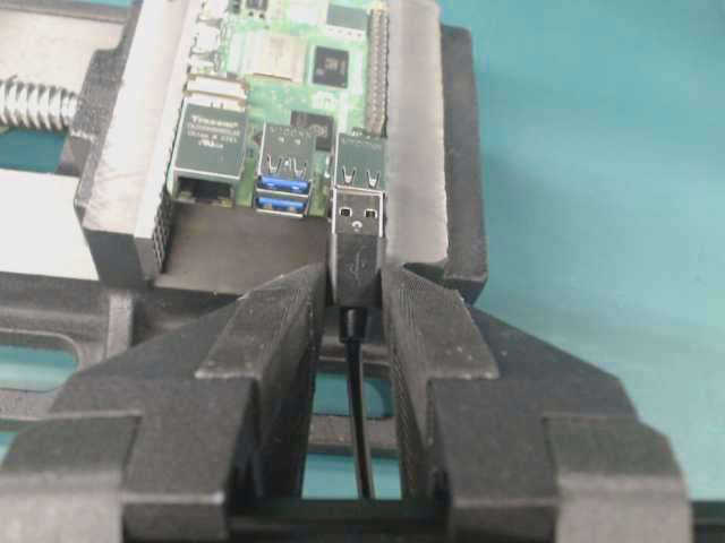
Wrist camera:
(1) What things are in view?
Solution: A circuit board, a vise, a USB plug with a cable, gripper fingers and a work surface are in view.
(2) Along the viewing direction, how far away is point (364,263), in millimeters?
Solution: 169
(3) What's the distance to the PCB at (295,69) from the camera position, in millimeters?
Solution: 212
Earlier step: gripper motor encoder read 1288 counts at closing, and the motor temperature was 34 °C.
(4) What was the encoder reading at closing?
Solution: The encoder read 1288 counts at closing.
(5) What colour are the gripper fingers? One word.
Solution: Black
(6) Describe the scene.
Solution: A black gripper holds a USB plug with a black cable in front of a green circuit board. The board is clamped in a metal vise, with its USB and Ethernet ports facing the gripper. The surface underneath is teal.
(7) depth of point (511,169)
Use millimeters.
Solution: 287
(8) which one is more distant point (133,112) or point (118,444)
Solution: point (133,112)
